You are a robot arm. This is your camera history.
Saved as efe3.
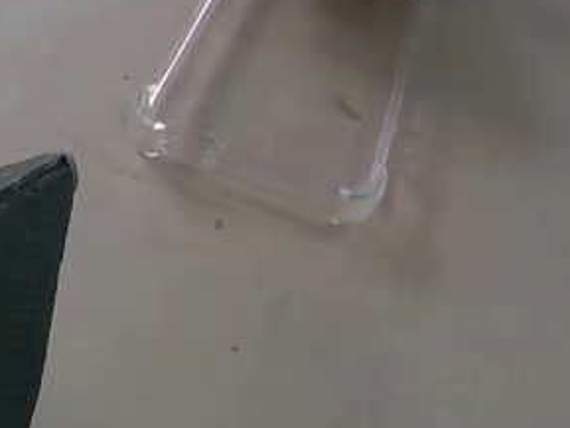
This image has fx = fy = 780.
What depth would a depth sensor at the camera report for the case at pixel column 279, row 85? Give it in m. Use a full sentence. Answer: The camera is separated from the case at pixel column 279, row 85 by 0.195 metres.
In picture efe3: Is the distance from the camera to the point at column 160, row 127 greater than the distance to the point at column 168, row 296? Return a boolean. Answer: true
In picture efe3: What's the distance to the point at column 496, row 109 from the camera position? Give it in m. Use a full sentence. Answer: Looking through the camera, the point at column 496, row 109 is about 0.208 metres away.
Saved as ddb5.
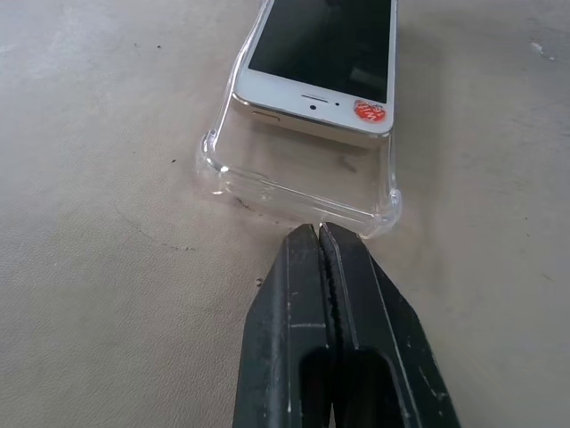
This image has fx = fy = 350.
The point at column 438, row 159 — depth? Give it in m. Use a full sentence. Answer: Measured from the camera, the point at column 438, row 159 is 0.120 metres away.
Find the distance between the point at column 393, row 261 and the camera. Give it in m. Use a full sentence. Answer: In this image, the depth of the point at column 393, row 261 is roughly 0.098 metres.
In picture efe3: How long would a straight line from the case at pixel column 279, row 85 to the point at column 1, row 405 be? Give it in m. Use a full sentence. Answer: The point at column 1, row 405 lies at a distance from the case at pixel column 279, row 85 of about 0.132 metres.
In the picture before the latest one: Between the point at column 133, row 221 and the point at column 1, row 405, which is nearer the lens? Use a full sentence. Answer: Out of the point at column 1, row 405 and the point at column 133, row 221, closest to the camera is the point at column 1, row 405.
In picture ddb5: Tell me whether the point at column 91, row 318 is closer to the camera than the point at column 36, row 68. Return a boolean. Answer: true
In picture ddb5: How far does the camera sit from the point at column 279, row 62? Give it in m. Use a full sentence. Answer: The range from the camera to the point at column 279, row 62 is 0.117 metres.
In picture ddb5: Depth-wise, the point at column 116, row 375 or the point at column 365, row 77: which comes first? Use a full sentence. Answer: Of the point at column 116, row 375 and the point at column 365, row 77, the lower depth value goes to the point at column 116, row 375.
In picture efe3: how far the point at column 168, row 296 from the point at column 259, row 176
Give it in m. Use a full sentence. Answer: The Euclidean distance from the point at column 168, row 296 to the point at column 259, row 176 measures 0.038 metres.
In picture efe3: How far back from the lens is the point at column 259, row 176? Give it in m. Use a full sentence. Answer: The distance between the camera and the point at column 259, row 176 comes out to 0.175 metres.
